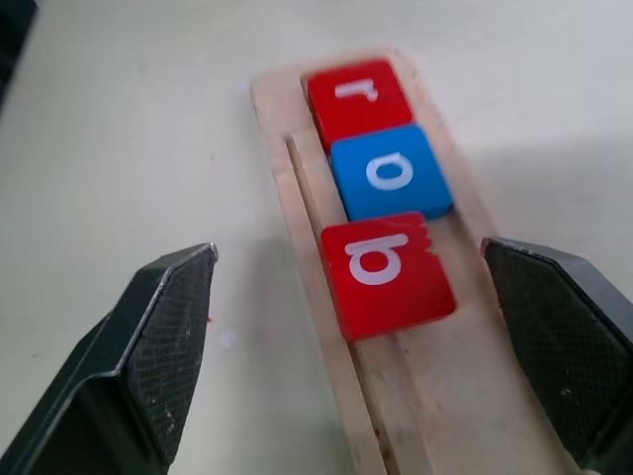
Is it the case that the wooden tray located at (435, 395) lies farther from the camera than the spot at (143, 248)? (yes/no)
no
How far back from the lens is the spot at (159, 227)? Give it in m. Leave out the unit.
0.127
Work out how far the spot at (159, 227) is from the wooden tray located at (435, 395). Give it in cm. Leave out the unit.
9.6
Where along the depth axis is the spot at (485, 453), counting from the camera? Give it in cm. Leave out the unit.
8.9
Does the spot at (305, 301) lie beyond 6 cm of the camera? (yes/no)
yes
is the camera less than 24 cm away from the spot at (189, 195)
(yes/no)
yes
